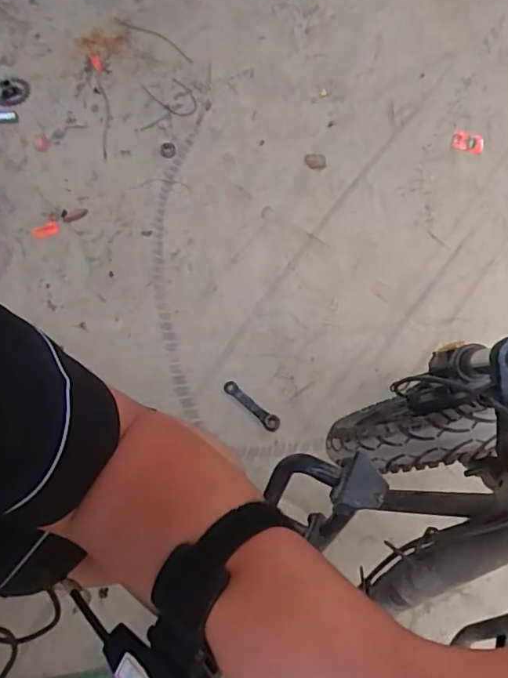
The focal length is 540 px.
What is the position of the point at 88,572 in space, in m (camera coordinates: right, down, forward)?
(-0.123, 0.174, 0.406)

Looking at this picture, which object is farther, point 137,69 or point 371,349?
point 137,69

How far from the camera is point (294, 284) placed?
104.2cm

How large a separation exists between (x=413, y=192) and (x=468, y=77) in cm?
37.9

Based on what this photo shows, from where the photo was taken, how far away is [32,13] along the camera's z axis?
120.6 centimetres

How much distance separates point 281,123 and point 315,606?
1095mm

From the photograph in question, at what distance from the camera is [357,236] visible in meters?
1.081

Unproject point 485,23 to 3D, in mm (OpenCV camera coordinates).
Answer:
(571, -779, 1292)

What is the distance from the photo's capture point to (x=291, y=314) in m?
1.027

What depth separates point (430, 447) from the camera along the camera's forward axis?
606mm

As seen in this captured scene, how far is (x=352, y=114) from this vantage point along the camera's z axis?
1.188 m

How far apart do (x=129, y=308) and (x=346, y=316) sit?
41.6 cm

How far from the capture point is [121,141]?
113.3 cm

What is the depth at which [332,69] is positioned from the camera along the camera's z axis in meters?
1.197

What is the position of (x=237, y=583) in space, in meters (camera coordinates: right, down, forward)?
(-0.008, 0.121, 0.267)

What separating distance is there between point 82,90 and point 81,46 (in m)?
0.113

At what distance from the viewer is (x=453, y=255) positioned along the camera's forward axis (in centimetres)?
107.7

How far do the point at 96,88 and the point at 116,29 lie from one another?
0.484 ft

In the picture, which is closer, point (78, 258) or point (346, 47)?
point (78, 258)

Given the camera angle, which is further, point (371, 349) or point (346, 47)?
point (346, 47)

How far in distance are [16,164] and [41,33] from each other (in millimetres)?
325
